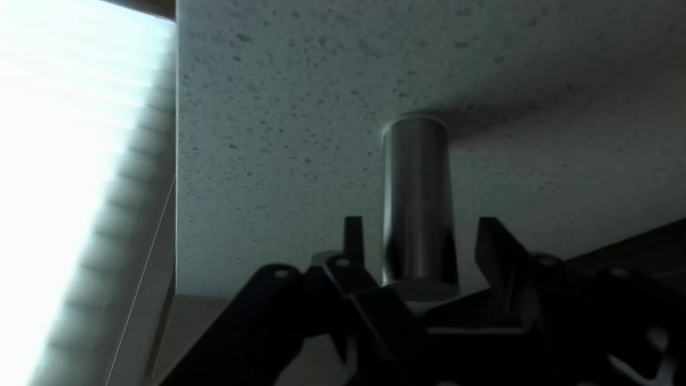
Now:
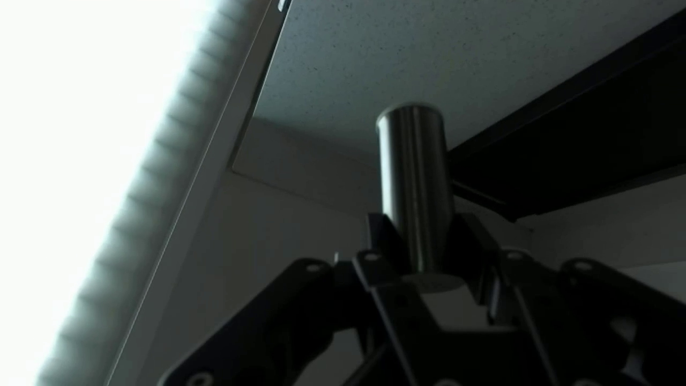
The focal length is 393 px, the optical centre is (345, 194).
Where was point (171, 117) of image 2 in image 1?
[71, 303]
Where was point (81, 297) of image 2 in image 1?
out of view
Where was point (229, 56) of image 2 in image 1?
[147, 201]
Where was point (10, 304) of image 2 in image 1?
out of view
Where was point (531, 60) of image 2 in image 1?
[540, 239]
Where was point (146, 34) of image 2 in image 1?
[32, 198]
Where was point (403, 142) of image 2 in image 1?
moved
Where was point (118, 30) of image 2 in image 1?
out of view
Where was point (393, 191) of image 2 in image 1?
moved
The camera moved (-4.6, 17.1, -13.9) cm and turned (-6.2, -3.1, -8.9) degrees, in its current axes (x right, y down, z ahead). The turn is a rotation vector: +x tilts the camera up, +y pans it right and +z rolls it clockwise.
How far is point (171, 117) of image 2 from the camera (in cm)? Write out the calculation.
Match in image 1: (71, 303)
Lens distortion: small
Without the rotation = (71, 303) rotated by (6.2, 3.1, 8.9) degrees = (96, 216)
Shift in y = 216 - 117 = 99 px
Pixels from centre = 216 - 194 = 22 px
Depth = (focal length · move down - pixels from centre · move ahead) / shift = (393 · 17.1 - 22 · (-13.9)) / 99 = (6720.3 - (-305.8)) / 99 = 7026.1 / 99 = 71.0 cm
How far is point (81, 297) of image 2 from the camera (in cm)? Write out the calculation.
Match in image 1: out of view, so can't triangulate
Depth by eye ≈ 58.2 cm
